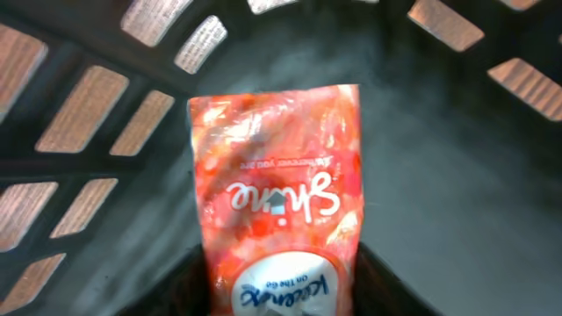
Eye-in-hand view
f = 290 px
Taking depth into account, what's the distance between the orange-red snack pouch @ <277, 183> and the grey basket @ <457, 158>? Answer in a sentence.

The estimated distance from the grey basket @ <457, 158> to the orange-red snack pouch @ <277, 183> is 7.8cm.

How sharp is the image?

Somewhat blurry

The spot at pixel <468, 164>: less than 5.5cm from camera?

no

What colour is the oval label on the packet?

White

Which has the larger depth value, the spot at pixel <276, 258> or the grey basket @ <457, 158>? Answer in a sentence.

Between the spot at pixel <276, 258> and the grey basket @ <457, 158>, the more distant from the lens is the grey basket @ <457, 158>.

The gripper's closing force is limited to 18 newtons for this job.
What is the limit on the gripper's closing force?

The closing force is limited to 18 newtons.

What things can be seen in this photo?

A printed orange-red packet lies in a dark basket with slotted sides.

